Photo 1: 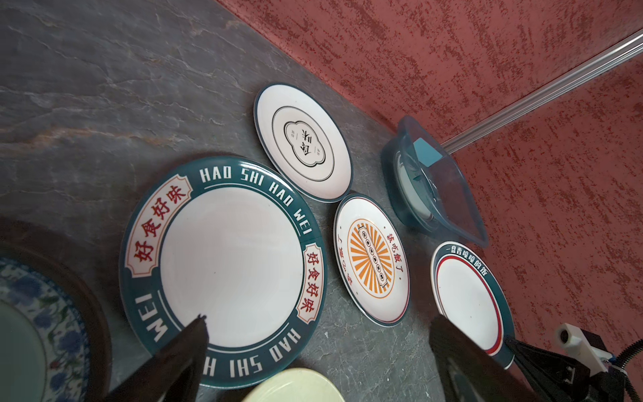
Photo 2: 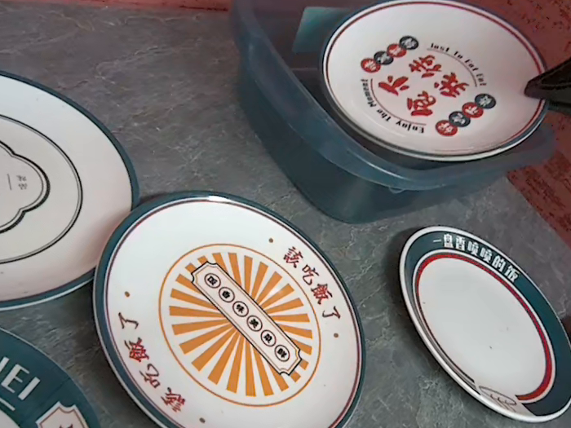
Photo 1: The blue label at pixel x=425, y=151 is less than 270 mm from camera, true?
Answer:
Nope
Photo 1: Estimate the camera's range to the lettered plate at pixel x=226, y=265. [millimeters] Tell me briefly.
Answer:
Approximately 196 mm.
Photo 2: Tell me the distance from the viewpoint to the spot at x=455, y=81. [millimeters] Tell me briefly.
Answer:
Looks like 478 mm.
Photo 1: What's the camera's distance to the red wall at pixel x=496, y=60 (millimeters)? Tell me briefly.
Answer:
Close to 529 mm.
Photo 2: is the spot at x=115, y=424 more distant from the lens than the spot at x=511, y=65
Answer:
Nope
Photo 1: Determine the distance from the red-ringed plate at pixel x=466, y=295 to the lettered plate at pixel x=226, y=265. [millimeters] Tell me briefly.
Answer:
Somewhere around 382 mm.
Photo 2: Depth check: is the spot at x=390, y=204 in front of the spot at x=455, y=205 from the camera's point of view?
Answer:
Yep
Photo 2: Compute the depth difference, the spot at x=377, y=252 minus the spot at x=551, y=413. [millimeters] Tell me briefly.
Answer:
Approximately 67 mm.
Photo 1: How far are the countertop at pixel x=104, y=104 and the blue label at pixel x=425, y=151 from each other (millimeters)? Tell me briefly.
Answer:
Somewhere around 628 mm.
